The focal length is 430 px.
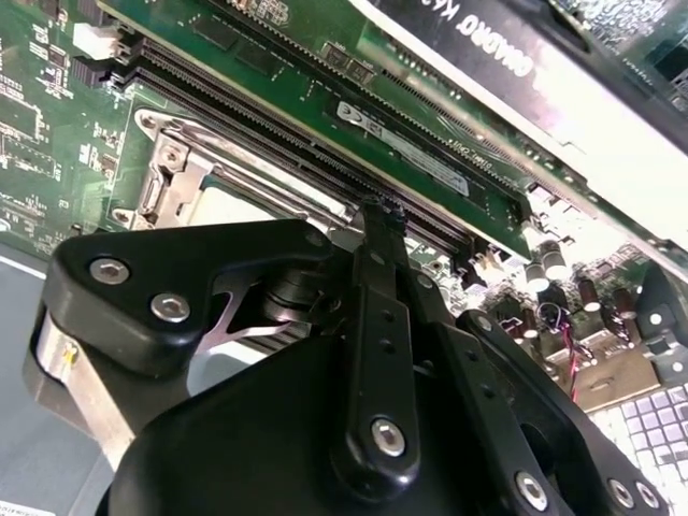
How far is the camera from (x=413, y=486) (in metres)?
0.064

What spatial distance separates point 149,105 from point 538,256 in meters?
0.156

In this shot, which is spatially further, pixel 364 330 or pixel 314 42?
pixel 314 42

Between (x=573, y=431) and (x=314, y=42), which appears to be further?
(x=314, y=42)

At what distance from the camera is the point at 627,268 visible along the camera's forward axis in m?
0.169

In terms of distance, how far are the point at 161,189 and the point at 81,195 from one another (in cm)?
4.5

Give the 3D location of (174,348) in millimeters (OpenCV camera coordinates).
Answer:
(-27, 15, 68)

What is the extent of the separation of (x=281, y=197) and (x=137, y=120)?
5.7cm

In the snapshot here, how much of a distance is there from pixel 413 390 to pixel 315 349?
0.067 ft

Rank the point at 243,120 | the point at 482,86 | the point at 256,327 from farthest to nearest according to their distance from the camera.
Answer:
the point at 243,120 > the point at 256,327 > the point at 482,86

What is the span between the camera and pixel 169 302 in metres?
0.073

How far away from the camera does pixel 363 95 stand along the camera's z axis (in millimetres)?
132

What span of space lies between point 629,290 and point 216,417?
180 millimetres

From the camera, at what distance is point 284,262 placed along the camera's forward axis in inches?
3.99

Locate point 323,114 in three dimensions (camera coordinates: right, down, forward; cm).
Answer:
(-0.5, -3.8, 11.4)

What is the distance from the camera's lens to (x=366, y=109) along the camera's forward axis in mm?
129

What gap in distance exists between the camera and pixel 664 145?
0.061 meters

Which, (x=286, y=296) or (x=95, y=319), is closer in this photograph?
(x=95, y=319)

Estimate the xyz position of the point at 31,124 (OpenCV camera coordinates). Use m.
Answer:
(-0.118, -0.050, 0.160)

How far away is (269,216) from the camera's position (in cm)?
16.5

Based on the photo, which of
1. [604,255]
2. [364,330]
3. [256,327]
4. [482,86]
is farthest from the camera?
[604,255]

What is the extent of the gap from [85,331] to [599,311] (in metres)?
0.187

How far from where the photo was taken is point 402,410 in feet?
0.223
